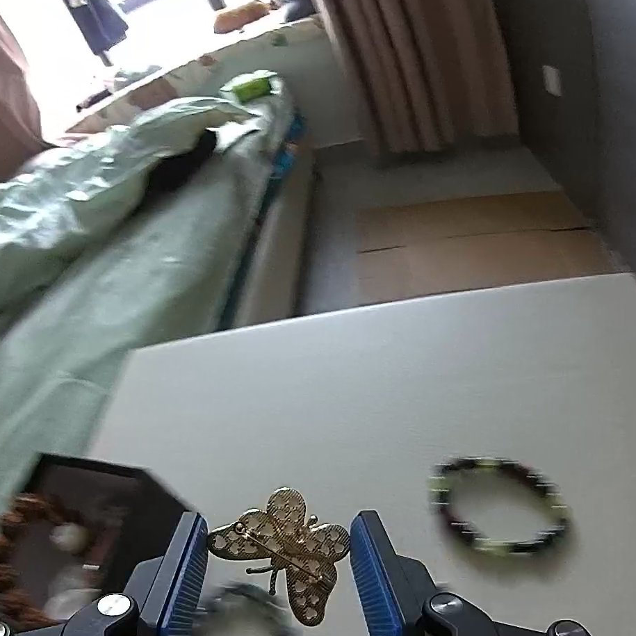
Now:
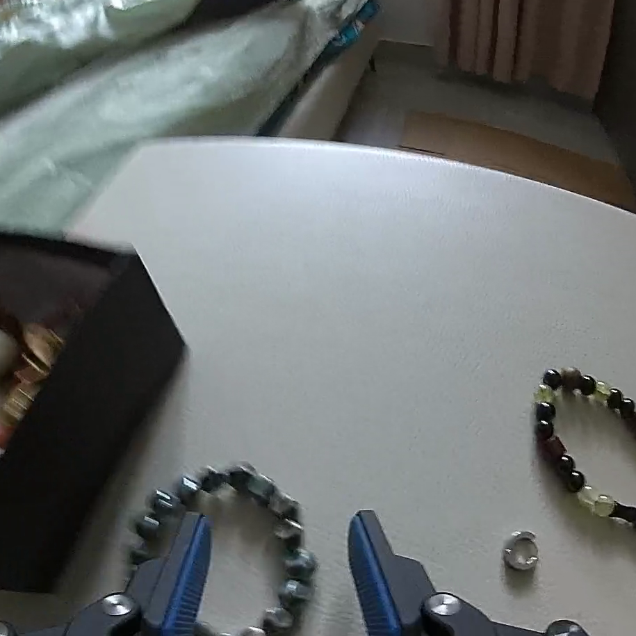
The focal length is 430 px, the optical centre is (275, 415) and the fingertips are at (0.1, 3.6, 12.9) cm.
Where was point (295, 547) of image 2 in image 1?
[282, 622]
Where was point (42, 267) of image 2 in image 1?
[88, 478]
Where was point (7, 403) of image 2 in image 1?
[87, 569]
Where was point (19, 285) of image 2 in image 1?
[75, 491]
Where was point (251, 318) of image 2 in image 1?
[234, 483]
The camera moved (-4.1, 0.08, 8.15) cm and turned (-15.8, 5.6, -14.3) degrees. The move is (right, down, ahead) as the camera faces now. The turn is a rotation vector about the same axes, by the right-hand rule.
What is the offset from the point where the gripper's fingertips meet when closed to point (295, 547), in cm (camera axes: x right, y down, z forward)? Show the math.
Match in image 1: (282, 622)
Lens distortion: noticeable, but triangulation still works here
Without the rotation = (282, 622) rotated by (15.8, -5.6, 14.3) degrees = (208, 483)
Parallax in x = 208 - 295 = -87 px
Pixels from centre = 208 - 275 = -67 px
Depth = (focal length * move right - pixels from centre * move ahead) / parallax = (430 * (-4.1) - (-67) * 8.15) / (-87) = (-1763 - (-546.05)) / (-87) = -1216.95 / (-87) = 14.0 cm
Right of the camera = (x - centre x) * depth / focal length = (295 - 275) * 14.0 / 430 = 0.7 cm
Down from the camera = (y - centre y) * depth / focal length = (547 - 415) * 14.0 / 430 = 4.3 cm
Offset = (right, down, depth) - fingertips = (0.7, 4.3, 14.0) - (0.1, 3.6, 12.9) = (0.6, 0.7, 1.1) cm
Between the fingers? maybe
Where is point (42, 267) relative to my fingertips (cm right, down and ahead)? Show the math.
Match in image 1: (88, 478)
Lens distortion: too large to triangulate
Depth ~ 15.4 cm
Right of the camera ~ -9.8 cm
Down from the camera ~ -6.3 cm
Offset = (right, down, depth) - fingertips = (-9.8, -6.3, 15.4) - (0.1, 3.6, 12.9) = (-9.9, -9.9, 2.5) cm
Between the fingers? no
